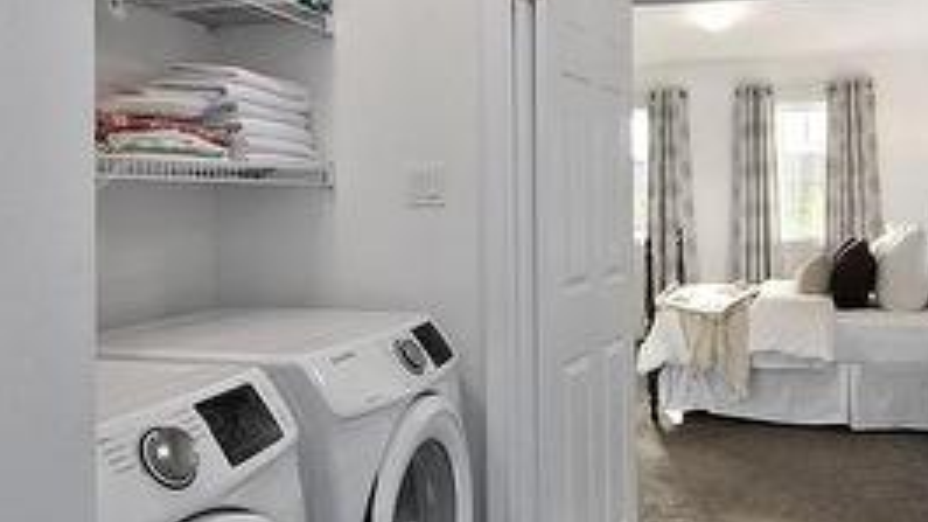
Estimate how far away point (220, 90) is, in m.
2.023
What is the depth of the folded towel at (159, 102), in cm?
198.3
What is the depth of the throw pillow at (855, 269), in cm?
498.4
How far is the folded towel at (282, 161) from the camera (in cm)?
213.5
